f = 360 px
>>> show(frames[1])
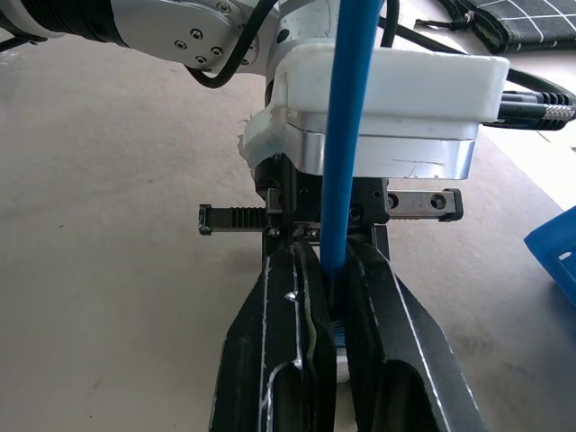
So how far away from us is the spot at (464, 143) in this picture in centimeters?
8.6
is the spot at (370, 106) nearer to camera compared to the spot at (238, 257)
Yep
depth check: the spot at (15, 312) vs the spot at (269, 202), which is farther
spot at (15, 312)
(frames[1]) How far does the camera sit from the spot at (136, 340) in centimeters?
15.3
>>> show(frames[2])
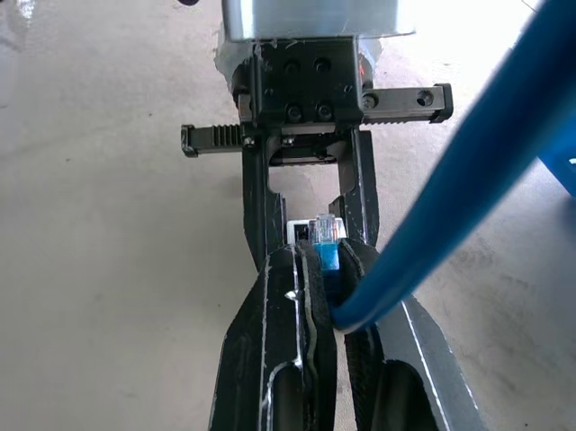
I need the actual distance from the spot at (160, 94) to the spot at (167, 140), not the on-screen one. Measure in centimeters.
4.5
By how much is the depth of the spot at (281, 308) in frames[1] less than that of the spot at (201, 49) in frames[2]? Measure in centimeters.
18.4
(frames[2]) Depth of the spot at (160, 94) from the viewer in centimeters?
22.8
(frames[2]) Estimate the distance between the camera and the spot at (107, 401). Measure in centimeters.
13.0
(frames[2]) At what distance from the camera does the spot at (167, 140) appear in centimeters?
20.4
